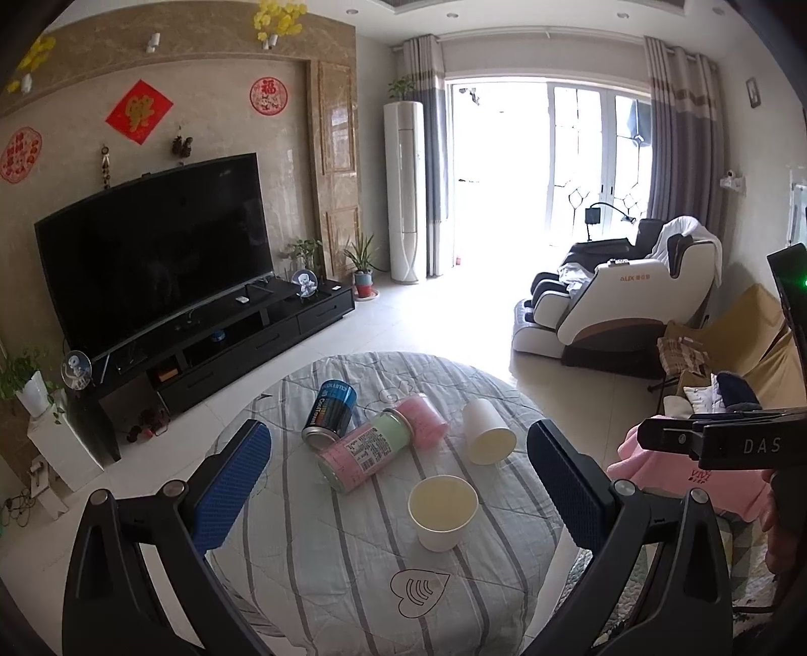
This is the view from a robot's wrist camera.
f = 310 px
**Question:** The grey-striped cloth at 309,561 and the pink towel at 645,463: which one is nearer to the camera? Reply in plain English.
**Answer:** The grey-striped cloth is closer to the camera.

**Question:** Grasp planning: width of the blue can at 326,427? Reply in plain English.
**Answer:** Close to 61 mm.

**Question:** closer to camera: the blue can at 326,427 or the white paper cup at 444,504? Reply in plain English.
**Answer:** The white paper cup is nearer the lens.

